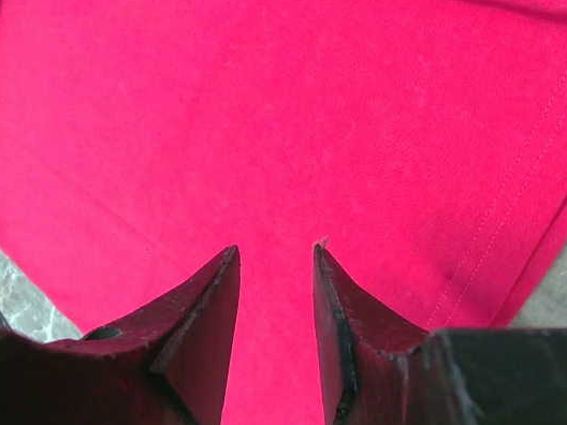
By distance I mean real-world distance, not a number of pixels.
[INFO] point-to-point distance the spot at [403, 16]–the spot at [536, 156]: 77 millimeters
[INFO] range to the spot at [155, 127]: 265 millimeters
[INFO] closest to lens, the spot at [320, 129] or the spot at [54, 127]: The spot at [320, 129]
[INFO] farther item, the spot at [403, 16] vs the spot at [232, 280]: The spot at [403, 16]
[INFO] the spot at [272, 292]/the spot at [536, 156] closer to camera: The spot at [536, 156]
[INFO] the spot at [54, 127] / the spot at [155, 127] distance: 116 millimeters
